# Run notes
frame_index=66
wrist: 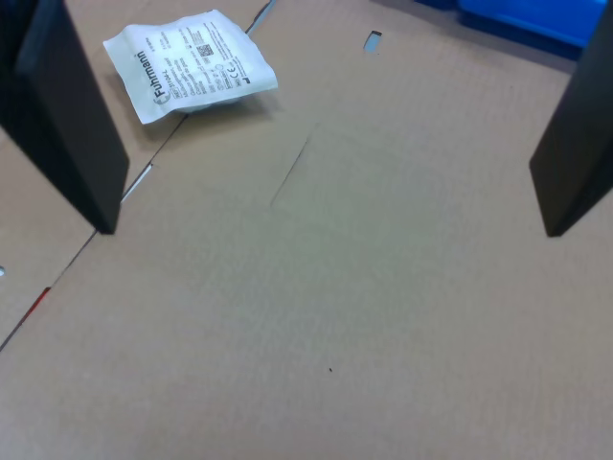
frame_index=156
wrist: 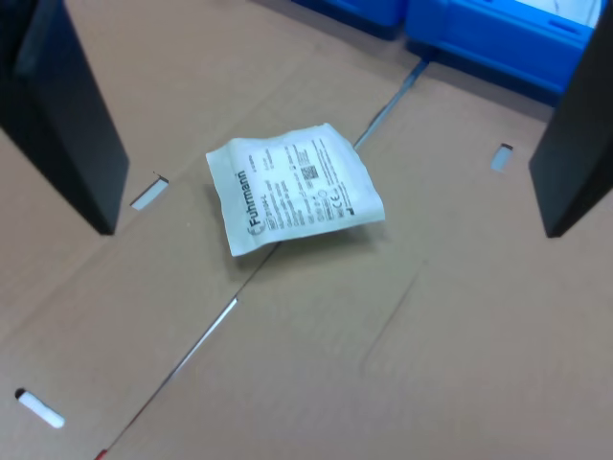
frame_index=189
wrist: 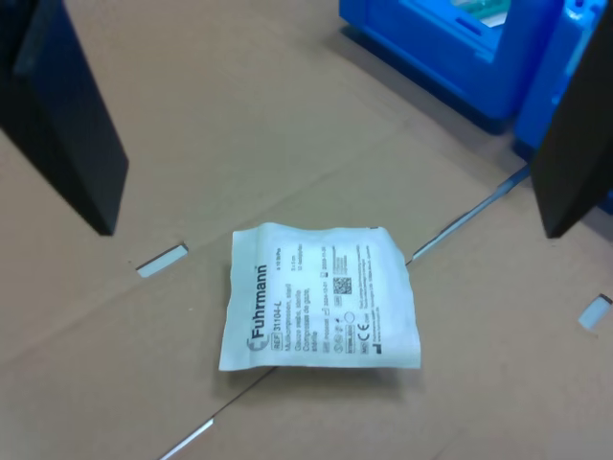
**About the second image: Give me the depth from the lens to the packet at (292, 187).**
~32.2 cm

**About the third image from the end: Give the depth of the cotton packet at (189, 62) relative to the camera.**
~35.3 cm

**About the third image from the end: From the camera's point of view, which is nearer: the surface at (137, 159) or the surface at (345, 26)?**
the surface at (137, 159)

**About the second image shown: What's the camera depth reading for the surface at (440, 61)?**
~45.3 cm

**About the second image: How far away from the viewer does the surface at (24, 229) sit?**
~31.9 cm

